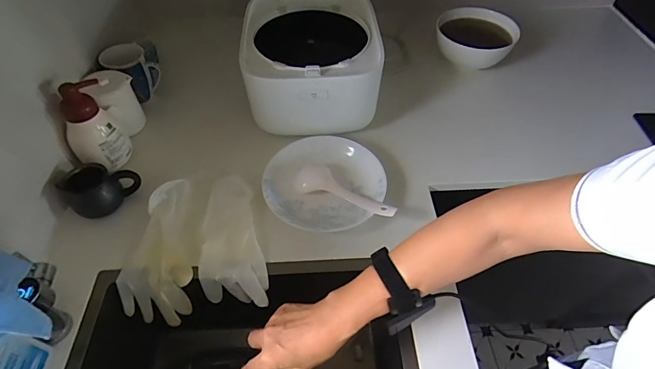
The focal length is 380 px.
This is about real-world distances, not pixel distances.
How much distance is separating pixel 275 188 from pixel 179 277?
199mm

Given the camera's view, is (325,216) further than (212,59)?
No

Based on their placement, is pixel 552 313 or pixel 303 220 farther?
pixel 552 313

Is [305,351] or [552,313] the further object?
[552,313]

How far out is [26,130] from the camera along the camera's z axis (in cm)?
58.8

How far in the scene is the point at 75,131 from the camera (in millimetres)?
604

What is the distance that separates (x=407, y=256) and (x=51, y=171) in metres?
0.584

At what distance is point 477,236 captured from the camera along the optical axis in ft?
1.252

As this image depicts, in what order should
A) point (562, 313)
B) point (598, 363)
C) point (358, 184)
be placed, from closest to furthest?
1. point (598, 363)
2. point (358, 184)
3. point (562, 313)

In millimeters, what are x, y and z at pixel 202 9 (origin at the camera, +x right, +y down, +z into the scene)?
(-315, -440, 948)

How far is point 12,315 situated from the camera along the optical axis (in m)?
0.294

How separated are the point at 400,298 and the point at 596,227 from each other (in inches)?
7.51

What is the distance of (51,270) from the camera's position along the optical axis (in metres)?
0.495

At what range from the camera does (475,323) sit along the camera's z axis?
1.441 metres

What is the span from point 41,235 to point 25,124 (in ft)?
0.578

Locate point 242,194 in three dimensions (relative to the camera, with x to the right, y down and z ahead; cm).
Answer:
(-14.0, 1.7, 61.7)

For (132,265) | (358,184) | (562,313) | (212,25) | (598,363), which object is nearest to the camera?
(598,363)

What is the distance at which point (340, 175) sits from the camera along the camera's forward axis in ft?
2.148

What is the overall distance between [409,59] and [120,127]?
0.644m

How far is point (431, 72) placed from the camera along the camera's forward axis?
914 mm

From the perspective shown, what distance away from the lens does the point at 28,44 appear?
637mm

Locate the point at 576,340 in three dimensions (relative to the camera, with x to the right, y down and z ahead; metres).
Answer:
(0.969, 0.605, 1.463)

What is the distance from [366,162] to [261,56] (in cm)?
25.2
